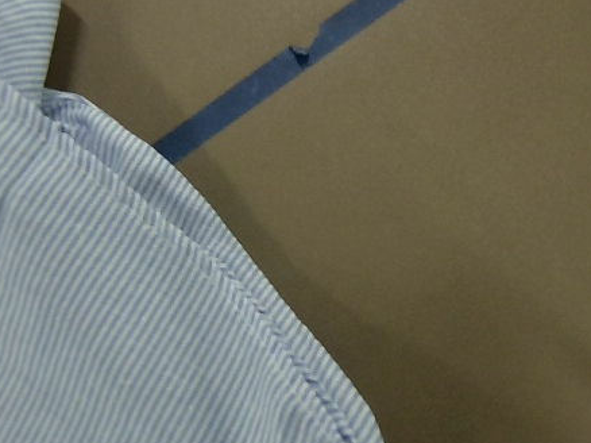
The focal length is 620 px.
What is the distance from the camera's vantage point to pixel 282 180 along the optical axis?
191mm

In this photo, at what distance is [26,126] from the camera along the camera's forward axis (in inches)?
6.97

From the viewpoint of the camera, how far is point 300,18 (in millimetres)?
200

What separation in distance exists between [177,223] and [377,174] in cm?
6.1

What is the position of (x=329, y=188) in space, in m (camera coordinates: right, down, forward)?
(0.010, -0.010, 0.187)

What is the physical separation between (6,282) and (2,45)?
7.8cm

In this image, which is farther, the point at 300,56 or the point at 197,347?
the point at 300,56

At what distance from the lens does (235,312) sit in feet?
0.552

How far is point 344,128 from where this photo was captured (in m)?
0.190

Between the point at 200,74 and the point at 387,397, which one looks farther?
the point at 200,74

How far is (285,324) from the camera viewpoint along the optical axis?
6.66 inches

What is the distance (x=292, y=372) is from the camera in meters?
0.163

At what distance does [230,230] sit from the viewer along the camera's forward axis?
19.3cm

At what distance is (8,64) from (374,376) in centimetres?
14.9

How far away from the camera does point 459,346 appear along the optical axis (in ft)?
0.576

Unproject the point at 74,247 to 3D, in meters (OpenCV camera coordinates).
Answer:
(-0.060, 0.007, 0.172)

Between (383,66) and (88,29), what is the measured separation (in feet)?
0.335

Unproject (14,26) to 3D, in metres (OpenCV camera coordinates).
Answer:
(-0.090, -0.062, 0.199)

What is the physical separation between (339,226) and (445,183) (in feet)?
0.111

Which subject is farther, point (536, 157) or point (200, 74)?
point (200, 74)

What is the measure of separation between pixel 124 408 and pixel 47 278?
0.136 ft
